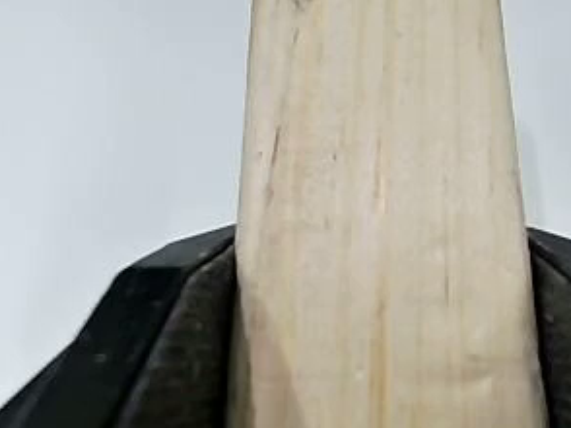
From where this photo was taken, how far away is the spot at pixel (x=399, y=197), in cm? Approximately 8.3cm.
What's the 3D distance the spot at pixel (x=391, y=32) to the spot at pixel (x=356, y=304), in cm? Roughly 4.4cm in a straight line.
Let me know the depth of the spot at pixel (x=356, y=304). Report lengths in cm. About 7.6cm from the camera.
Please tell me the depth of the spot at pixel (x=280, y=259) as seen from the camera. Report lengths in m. Around 0.081m.
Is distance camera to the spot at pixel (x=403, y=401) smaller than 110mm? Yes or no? yes
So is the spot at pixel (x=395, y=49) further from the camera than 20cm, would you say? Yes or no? no
